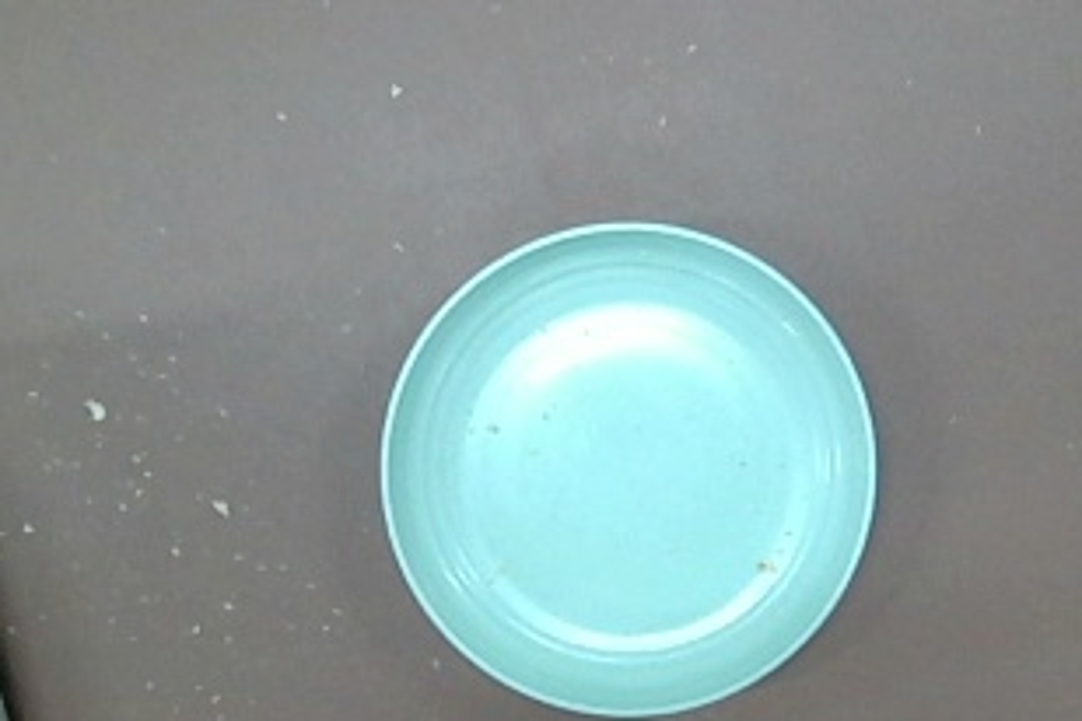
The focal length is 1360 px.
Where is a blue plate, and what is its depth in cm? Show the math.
Location: (632, 449)
Edge pixels: (383, 470), (873, 470)
Apparent span = 873 - 383 = 490 px
True span: about 19.7 cm
Distance from the camera = focal length * true span / apparent span = 1360 * 19.7 / 490 = 54.7 cm
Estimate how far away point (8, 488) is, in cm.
56.2
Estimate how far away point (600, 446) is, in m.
0.556
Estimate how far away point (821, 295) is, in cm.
55.7
